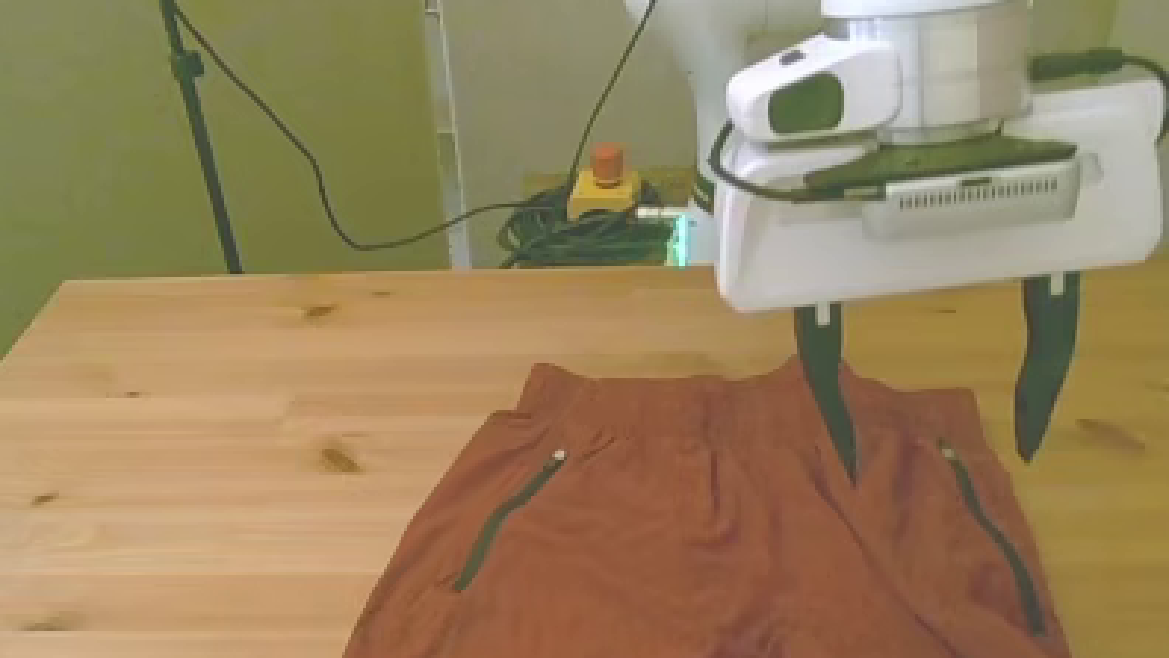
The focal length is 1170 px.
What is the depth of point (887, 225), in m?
0.51
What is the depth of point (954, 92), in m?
0.46
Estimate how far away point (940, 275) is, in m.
0.51
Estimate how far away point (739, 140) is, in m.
0.48
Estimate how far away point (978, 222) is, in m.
0.51
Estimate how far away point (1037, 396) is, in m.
0.54
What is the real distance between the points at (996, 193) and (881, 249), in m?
0.05
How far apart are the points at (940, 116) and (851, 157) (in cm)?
3.9
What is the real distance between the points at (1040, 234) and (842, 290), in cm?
8.7
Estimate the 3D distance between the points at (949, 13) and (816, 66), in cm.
5.5
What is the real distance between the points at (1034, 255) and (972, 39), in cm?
10.7
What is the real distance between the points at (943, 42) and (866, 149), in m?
0.06
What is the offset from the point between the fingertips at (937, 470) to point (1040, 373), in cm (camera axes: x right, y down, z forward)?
3.8, -4.8, -3.1
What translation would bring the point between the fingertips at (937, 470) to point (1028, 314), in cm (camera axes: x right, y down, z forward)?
2.9, -7.5, -4.2
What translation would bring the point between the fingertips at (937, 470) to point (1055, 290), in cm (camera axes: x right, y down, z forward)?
3.9, -8.5, -4.6
